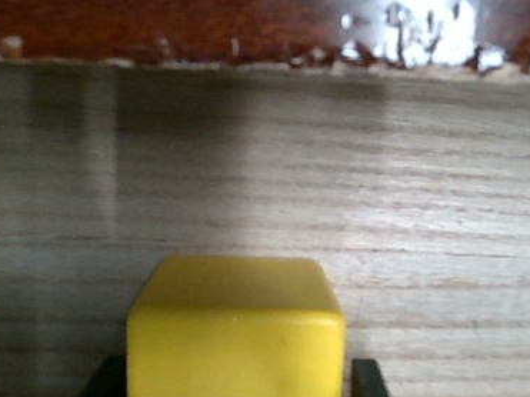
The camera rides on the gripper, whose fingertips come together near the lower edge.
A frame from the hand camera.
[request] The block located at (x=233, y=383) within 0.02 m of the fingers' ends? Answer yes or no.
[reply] no
